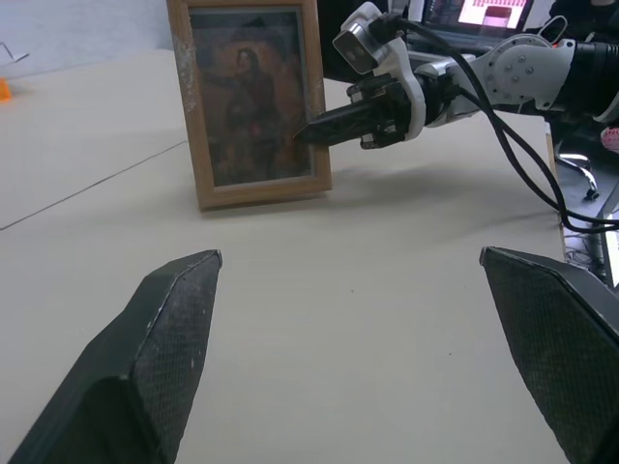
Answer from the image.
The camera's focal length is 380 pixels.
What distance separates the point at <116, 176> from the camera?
about 36.7 centimeters

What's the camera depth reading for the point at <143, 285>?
about 7.3 centimeters

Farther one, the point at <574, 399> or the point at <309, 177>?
the point at <309, 177>

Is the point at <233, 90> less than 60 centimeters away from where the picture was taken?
yes

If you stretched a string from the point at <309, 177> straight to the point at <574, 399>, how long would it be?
about 30.0 centimeters

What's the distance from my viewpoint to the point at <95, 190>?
about 34.3 centimeters

